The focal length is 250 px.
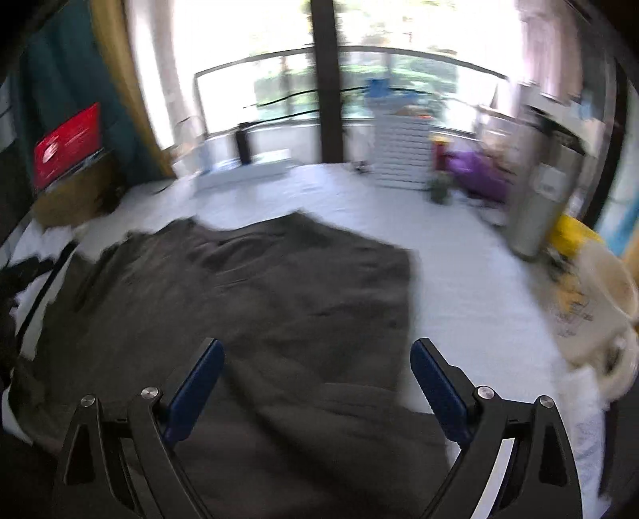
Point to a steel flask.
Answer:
(535,216)

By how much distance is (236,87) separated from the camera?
1.47m

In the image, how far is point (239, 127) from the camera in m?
0.37

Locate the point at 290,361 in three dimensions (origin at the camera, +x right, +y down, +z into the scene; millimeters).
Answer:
(-20, 65, 174)

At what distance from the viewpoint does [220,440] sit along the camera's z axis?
0.13 meters

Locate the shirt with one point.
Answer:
(248, 288)

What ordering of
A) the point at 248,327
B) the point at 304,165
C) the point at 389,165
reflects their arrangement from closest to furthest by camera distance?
the point at 248,327 → the point at 389,165 → the point at 304,165

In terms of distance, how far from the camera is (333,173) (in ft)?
1.32

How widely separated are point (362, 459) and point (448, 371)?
0.287 ft

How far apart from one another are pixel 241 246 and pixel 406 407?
22.9 centimetres

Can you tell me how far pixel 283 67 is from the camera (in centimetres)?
134.7

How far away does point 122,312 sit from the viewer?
22.0 centimetres

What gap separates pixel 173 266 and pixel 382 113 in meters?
0.34

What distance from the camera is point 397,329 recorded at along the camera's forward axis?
16.9 centimetres

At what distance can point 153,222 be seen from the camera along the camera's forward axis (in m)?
0.36

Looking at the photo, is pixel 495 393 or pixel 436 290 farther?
pixel 436 290

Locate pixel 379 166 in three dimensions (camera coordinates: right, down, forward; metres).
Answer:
(0.093, -0.160, 0.335)

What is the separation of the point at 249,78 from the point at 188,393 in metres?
2.11

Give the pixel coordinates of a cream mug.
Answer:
(599, 315)

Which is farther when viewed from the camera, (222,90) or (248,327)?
(222,90)
